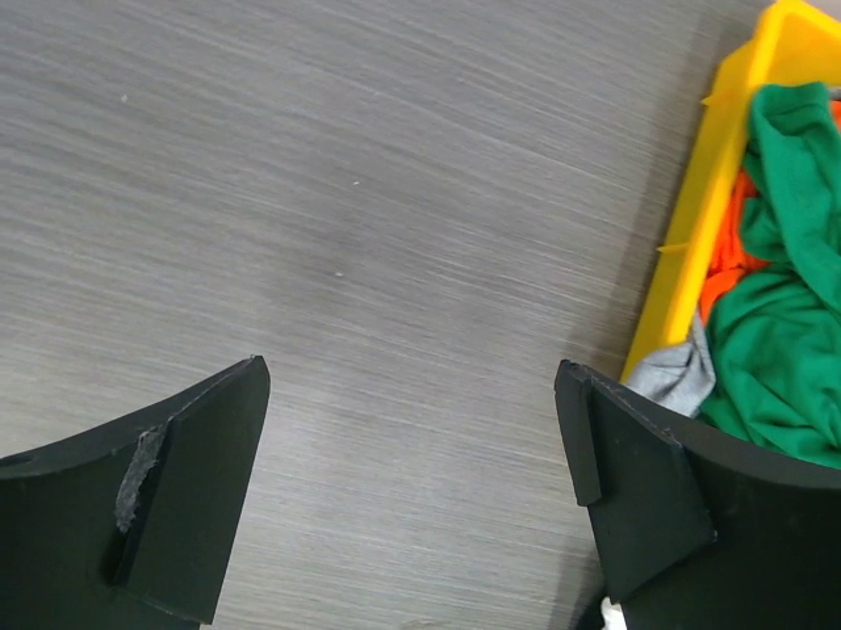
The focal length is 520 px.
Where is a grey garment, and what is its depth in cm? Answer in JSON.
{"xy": [676, 377], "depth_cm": 32.0}
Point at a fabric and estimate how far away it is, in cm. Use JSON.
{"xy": [775, 327], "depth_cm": 32.5}
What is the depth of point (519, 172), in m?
0.381
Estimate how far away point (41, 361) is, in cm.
31.6
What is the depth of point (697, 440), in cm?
8.8
